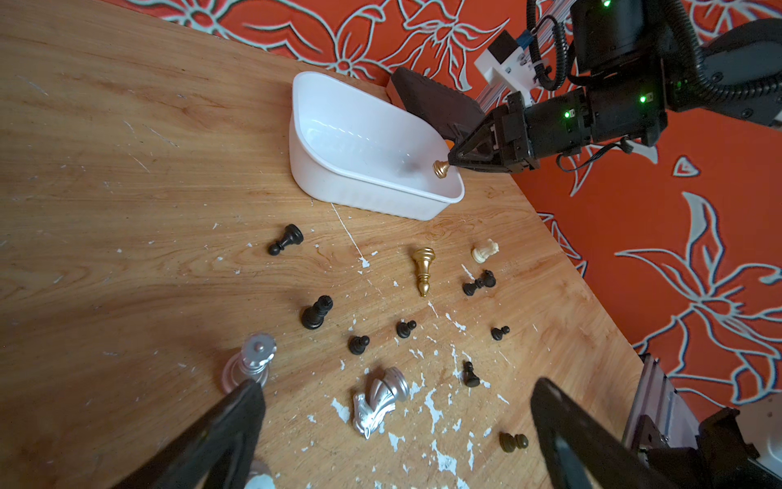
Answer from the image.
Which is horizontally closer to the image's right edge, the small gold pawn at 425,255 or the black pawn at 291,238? The small gold pawn.
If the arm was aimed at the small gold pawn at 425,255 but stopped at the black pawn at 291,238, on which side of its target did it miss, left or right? Left.
